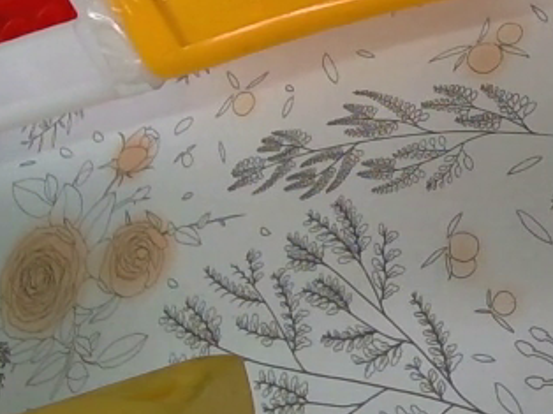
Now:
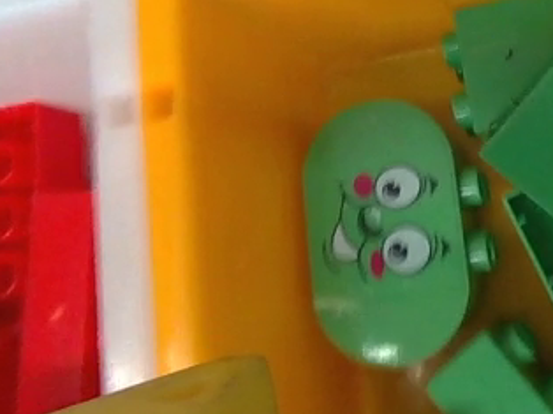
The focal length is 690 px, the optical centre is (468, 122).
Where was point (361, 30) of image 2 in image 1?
out of view
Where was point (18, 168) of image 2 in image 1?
out of view
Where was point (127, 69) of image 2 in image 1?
out of view
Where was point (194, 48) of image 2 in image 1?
out of view
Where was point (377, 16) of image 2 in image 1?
out of view
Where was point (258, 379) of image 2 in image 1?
on the gripper
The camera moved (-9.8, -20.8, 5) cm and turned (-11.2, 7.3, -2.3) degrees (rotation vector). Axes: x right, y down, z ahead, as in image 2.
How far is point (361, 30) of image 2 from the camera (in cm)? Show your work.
In image 1: out of view, so can't triangulate
Depth by eye ≈ 17.1 cm
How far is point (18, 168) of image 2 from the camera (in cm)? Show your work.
In image 1: out of view, so can't triangulate
Depth by eye ≈ 19.3 cm
